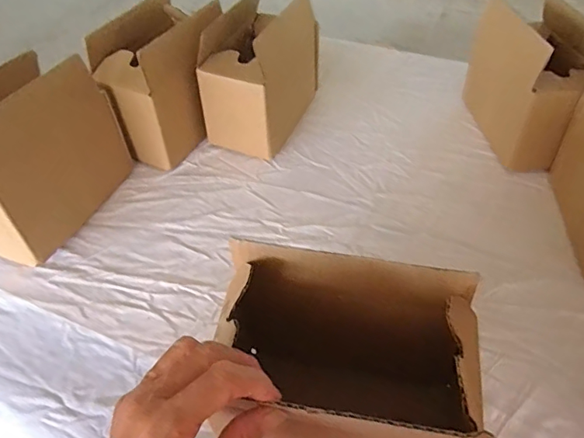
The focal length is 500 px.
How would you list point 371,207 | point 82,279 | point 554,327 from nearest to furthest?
point 554,327
point 82,279
point 371,207

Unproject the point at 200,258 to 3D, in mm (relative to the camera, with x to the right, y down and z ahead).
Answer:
(-99, 43, 540)

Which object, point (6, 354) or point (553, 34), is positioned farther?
point (553, 34)

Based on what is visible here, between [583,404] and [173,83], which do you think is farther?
[173,83]

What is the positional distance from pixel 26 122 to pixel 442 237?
459 millimetres

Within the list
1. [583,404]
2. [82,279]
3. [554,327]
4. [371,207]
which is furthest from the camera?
[371,207]

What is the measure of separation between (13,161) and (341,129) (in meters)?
0.417

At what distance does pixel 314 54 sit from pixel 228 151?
196 millimetres

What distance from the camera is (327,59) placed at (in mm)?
863

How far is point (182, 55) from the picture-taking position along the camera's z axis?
0.582m

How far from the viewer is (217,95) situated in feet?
2.060

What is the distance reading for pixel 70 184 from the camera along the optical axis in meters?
0.608

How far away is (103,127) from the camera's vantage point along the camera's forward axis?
1.995 ft

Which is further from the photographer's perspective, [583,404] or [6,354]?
[6,354]

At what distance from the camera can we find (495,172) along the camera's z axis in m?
0.624

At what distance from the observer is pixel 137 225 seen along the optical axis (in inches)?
22.80

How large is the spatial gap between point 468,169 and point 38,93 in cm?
50.6

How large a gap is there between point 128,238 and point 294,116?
0.965 feet

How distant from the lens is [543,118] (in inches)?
22.27

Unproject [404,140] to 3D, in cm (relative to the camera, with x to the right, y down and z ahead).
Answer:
(15.6, -10.9, 68.6)

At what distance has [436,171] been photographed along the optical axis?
640mm

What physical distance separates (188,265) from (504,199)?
0.378 metres

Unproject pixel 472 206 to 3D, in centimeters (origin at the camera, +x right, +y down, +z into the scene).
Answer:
(21.5, -1.5, 58.9)
